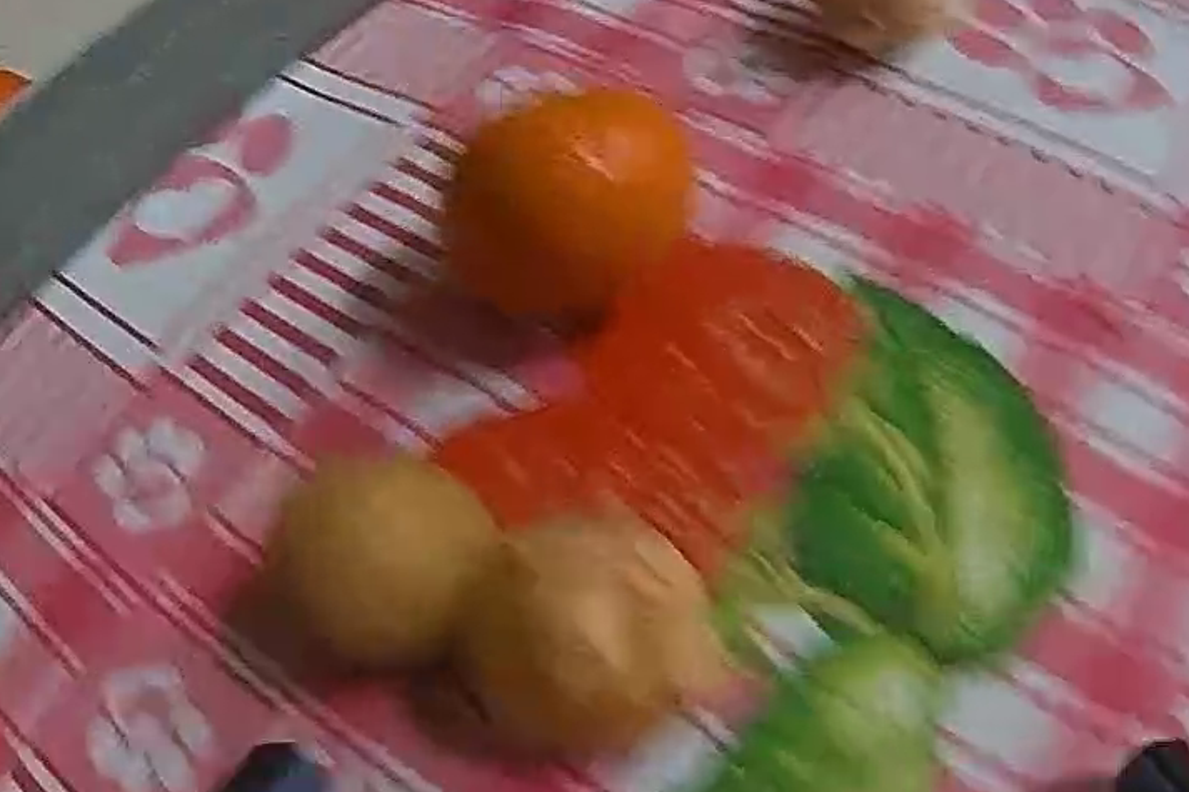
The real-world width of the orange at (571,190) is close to 3.3 centimetres.
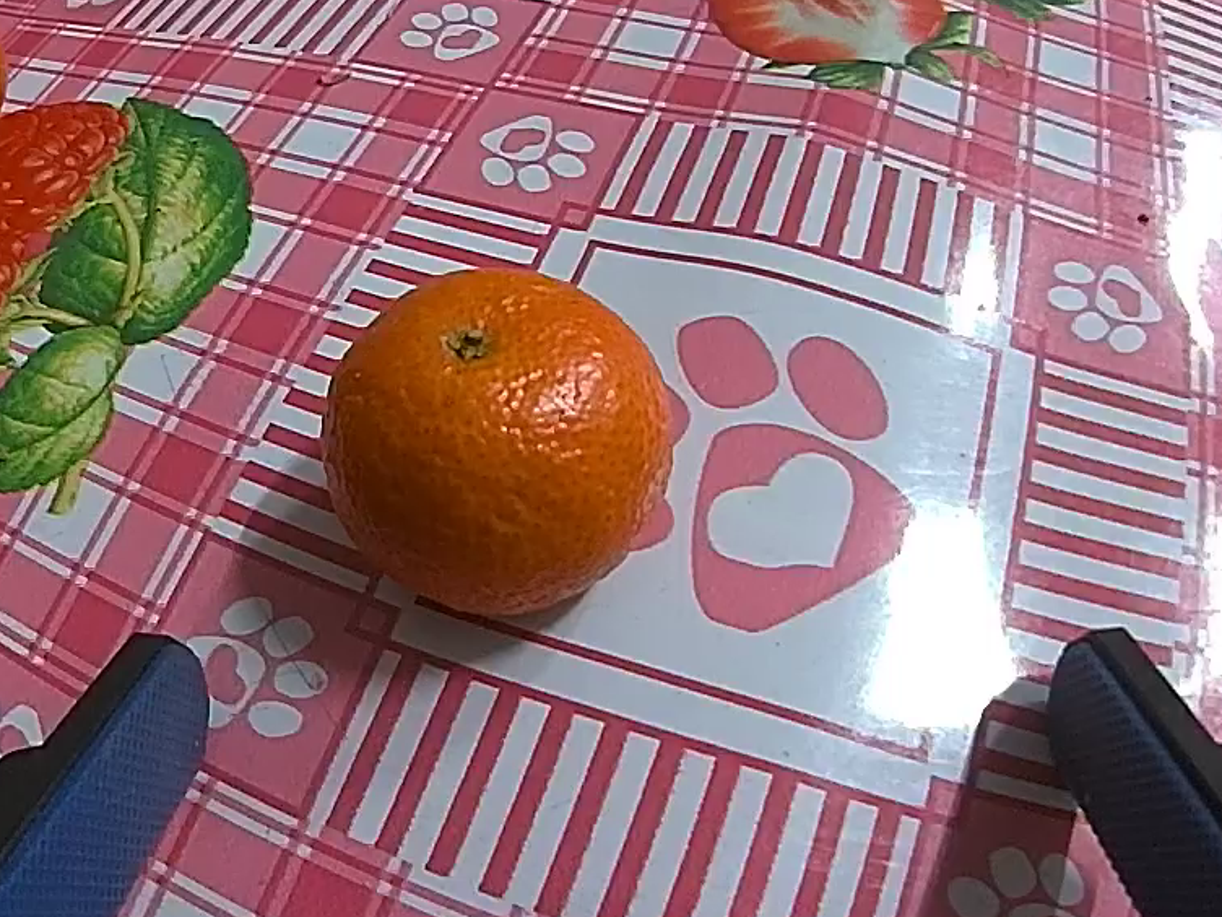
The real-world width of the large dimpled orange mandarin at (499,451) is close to 3.6 centimetres.
